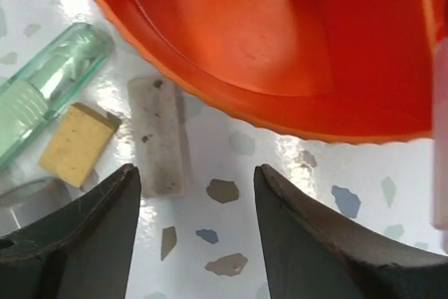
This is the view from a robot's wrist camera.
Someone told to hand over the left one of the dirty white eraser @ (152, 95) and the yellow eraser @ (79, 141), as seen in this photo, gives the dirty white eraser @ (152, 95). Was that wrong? yes
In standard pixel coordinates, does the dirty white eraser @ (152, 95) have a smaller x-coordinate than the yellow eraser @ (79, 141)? no
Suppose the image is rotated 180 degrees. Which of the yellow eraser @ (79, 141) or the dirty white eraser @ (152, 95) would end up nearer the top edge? the yellow eraser
